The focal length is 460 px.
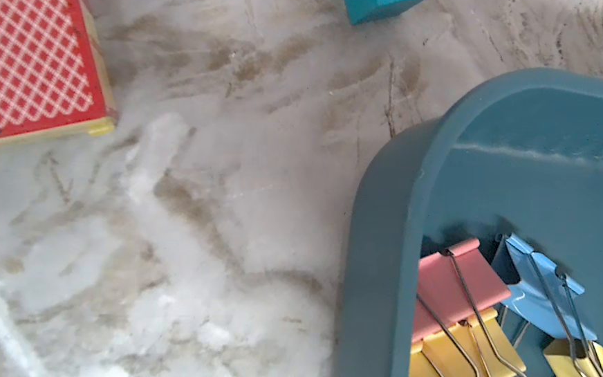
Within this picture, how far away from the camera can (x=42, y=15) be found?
13.2 centimetres

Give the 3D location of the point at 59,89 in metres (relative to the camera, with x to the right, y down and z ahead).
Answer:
(-0.065, -0.026, 0.134)

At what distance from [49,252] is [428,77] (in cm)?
15.0

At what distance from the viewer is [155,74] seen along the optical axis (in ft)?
0.53

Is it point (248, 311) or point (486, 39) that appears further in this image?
point (486, 39)

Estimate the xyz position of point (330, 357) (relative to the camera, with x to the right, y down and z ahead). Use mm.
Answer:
(13, 61, 185)

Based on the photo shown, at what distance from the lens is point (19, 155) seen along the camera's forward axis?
0.495 feet

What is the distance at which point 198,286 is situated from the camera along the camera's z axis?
0.552 ft

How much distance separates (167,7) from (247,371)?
122mm

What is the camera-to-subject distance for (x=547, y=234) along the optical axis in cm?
20.9

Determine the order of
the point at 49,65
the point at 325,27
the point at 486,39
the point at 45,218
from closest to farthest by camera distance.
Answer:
1. the point at 49,65
2. the point at 45,218
3. the point at 325,27
4. the point at 486,39

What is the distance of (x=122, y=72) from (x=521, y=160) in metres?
0.17

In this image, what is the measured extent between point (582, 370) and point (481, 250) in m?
0.06

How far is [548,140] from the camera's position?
0.19 meters

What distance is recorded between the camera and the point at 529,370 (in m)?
0.21

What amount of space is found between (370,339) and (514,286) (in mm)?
78

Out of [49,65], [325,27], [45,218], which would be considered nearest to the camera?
[49,65]

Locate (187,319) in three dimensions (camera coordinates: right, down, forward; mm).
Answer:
(-38, 41, 168)

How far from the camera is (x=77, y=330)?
0.16 metres

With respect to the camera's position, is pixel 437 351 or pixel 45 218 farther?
pixel 437 351

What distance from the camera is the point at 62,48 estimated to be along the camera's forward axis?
13.4 cm

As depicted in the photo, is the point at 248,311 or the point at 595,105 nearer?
the point at 595,105

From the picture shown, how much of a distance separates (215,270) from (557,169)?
0.525 ft
